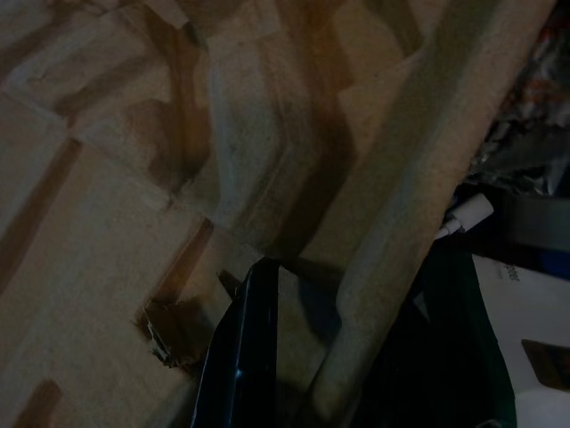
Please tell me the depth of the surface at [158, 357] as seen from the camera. 0.11 meters.
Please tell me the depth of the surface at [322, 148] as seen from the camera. 0.09 meters.
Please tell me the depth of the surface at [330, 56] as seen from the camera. 0.11 meters.
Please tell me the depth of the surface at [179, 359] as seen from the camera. 0.11 meters.
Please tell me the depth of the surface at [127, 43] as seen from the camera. 0.11 meters.
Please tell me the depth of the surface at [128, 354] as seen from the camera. 0.12 meters.
